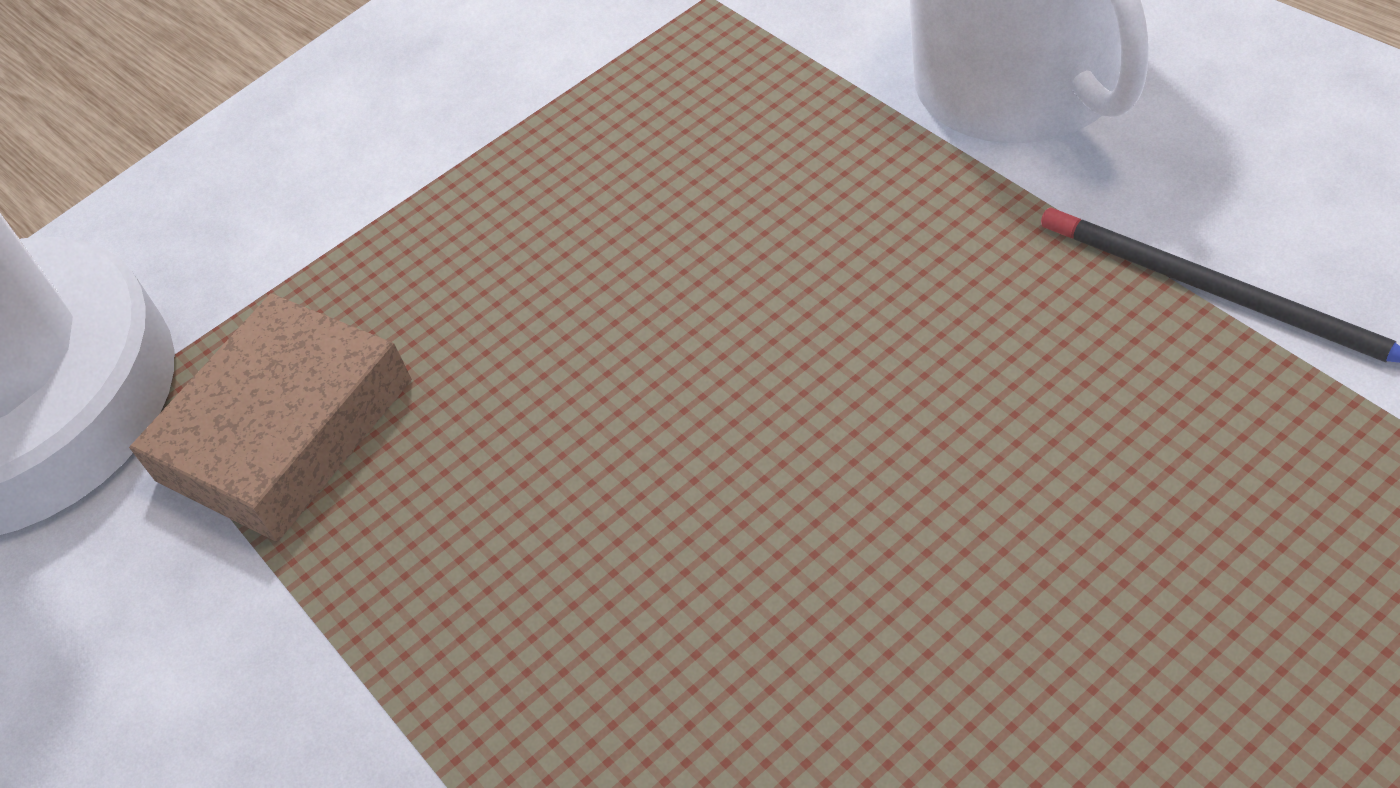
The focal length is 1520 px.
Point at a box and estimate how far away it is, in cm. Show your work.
Position in the image: (272, 415)
Edges: (197, 501), (345, 323)
Size in pixels = √((345 − 197)² + (501 − 323)²) = 231 px
Actual size ≈ 8.8 cm
Depth = focal length × actual size / size in pixels = 1520 × 8.8 / 231 = 57.9 cm
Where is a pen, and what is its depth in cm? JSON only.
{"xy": [1224, 286], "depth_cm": 55.9}
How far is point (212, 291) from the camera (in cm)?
65.3
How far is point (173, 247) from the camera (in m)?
0.68
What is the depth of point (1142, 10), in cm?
55.1
